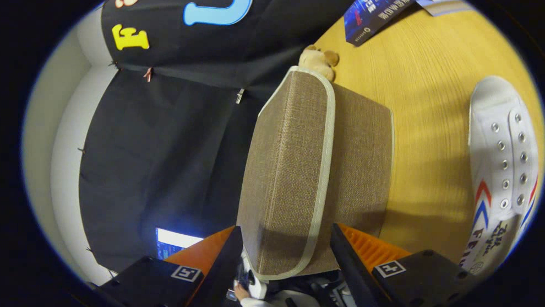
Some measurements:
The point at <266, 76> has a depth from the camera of 103.1 cm.
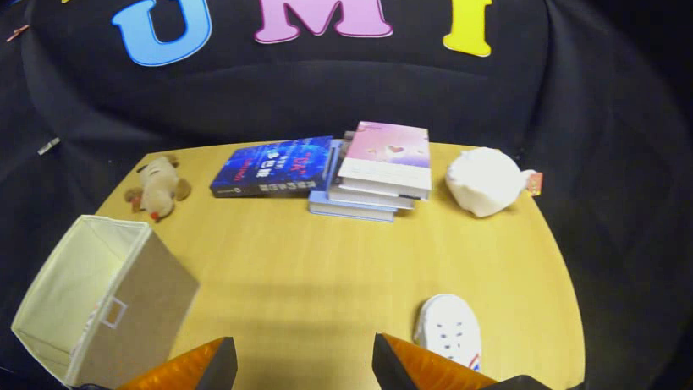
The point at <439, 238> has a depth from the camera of 48.0 cm.
